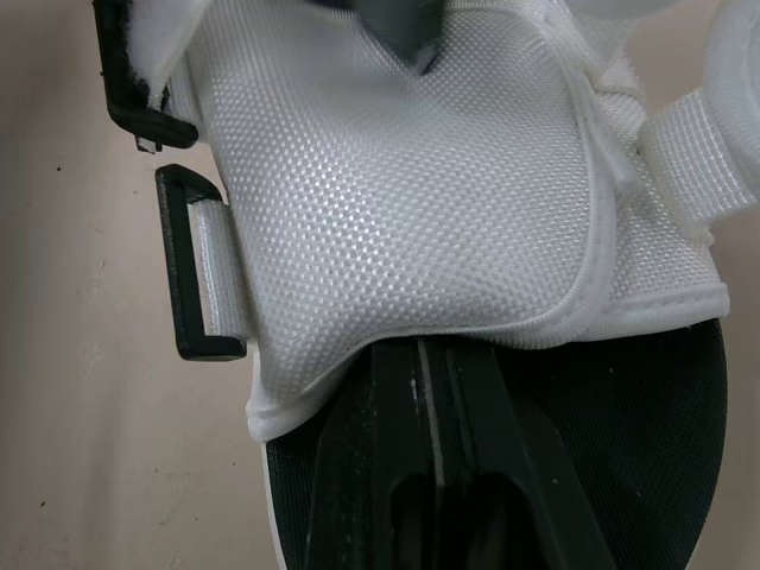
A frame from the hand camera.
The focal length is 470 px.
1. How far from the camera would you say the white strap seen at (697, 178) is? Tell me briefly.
About 8.5 centimeters from the camera.
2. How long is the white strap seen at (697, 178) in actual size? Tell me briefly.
Approximately 2.4 centimeters.
